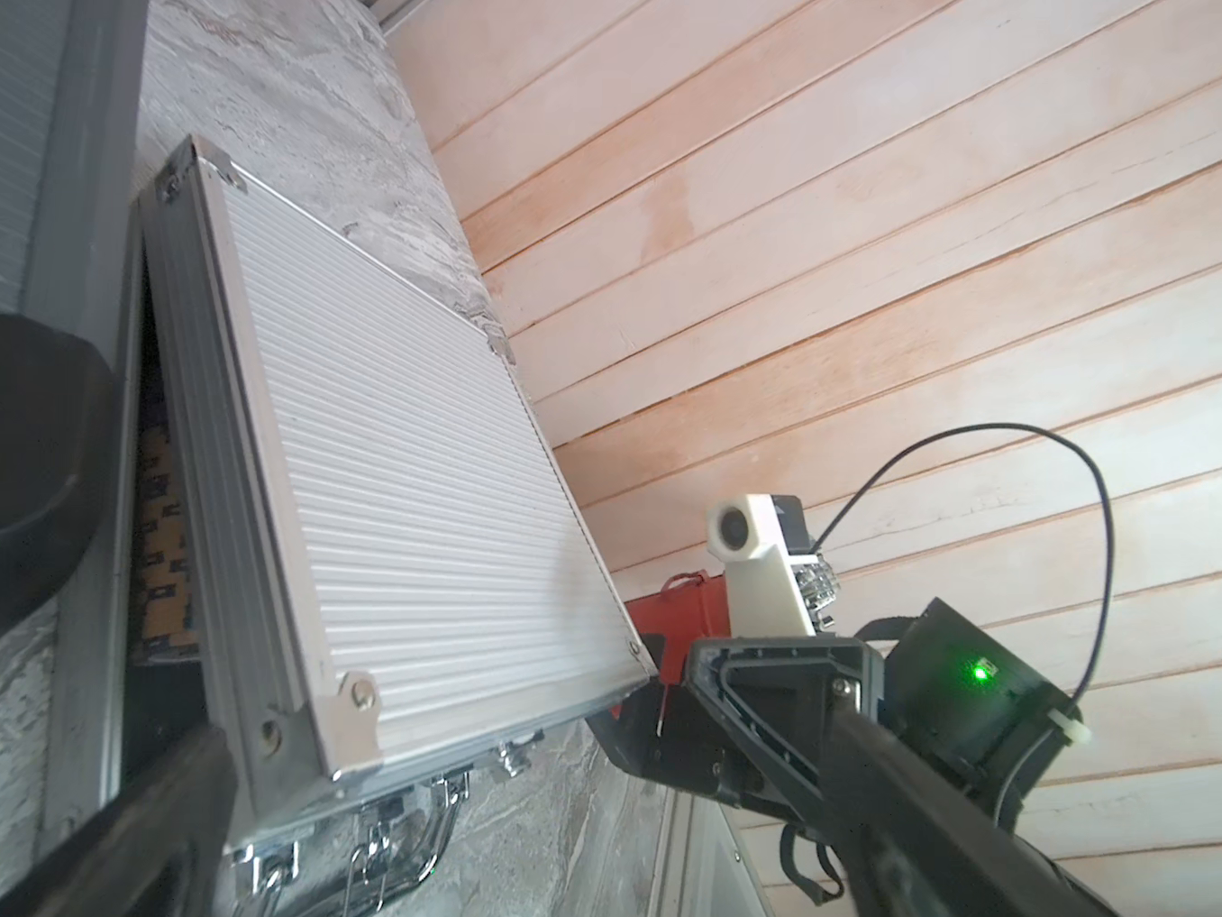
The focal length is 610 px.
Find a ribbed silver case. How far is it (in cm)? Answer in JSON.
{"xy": [415, 622], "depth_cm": 18.1}
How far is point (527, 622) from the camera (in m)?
0.244
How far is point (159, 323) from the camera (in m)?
0.194
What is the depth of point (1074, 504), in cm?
49.1
